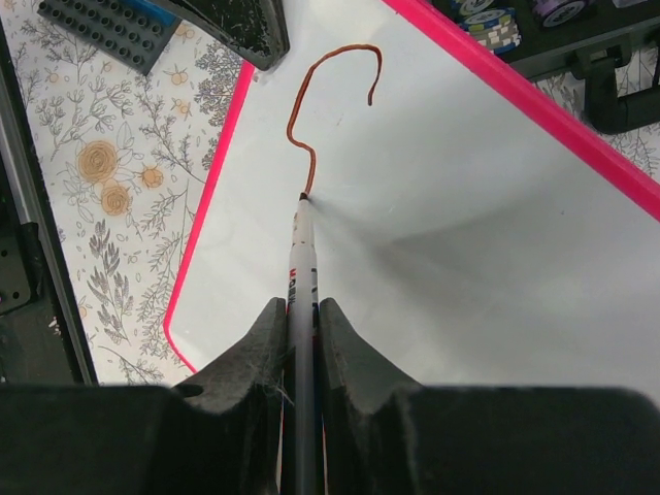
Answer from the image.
How much farther pixel (x=161, y=349) is than pixel (x=493, y=219) from the camera: 22.7 cm.
How much farther pixel (x=235, y=267) is than pixel (x=252, y=75) from the camera: 7.0 cm.
How much farther pixel (x=253, y=267) is than pixel (x=328, y=251) from the camera: 4.1 cm.
The z-distance from the camera to pixel (x=483, y=357) is 17.3 cm.
The real-world distance between pixel (x=253, y=267) and pixel (x=493, y=219) is approximately 12.9 cm.
